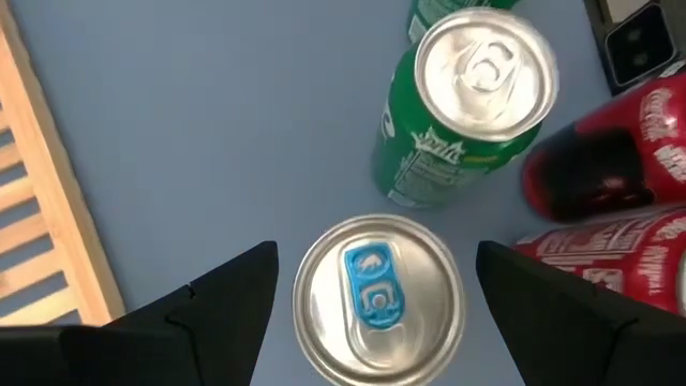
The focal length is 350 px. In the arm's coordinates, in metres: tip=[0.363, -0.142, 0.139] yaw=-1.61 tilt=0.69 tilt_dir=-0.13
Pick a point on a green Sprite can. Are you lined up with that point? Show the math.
Green Sprite can: at (473, 94)
Where the gripper would land, going straight down: (378, 256)
Error right in the picture ≈ 0.037 m
Error up in the picture ≈ 0.059 m
Picture right, in the arm's axes = (cos(yaw), sin(yaw)) = (cos(-1.61), sin(-1.61)) = (-0.039, -0.999)
Picture up, in the arm's axes = (-sin(yaw), cos(yaw)) = (0.999, -0.039)
Move = error right * picture right + error up * picture up = 0.037 * (-0.039, -0.999) + 0.059 * (0.999, -0.039) = (0.057, -0.039) m
Target = tip + move = (0.363, -0.142) + (0.057, -0.039) = (0.420, -0.181) m
Distance to move = sqrt(0.057^2 + (-0.039)^2) = 0.069 m
Lined up (within 0.02 m)? 0.069 >= 0.02, so no
